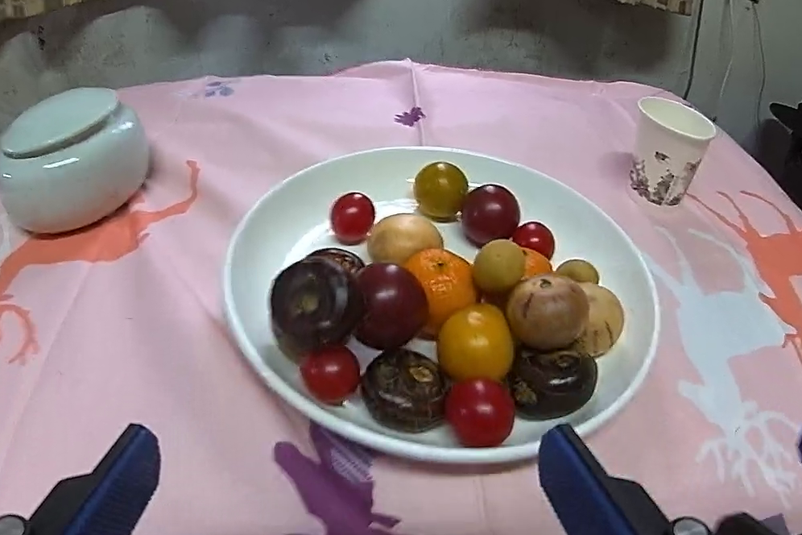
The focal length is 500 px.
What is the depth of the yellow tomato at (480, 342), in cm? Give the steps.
Actual size ≈ 3.6 cm
Endpoints: (437, 342), (514, 342)
Size in pixels = 514 - 437 = 77 px
Depth = focal length · actual size / size in pixels = 500 · 3.6 / 77 = 23.4 cm
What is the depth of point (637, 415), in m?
0.230
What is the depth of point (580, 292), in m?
0.216
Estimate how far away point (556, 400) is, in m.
0.210
